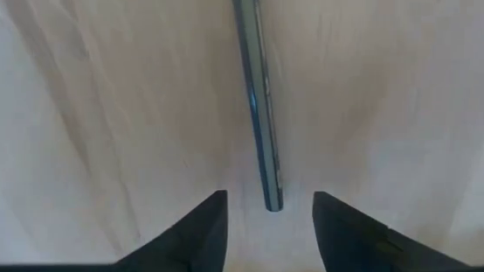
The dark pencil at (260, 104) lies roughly 4 cm from the fingertips.
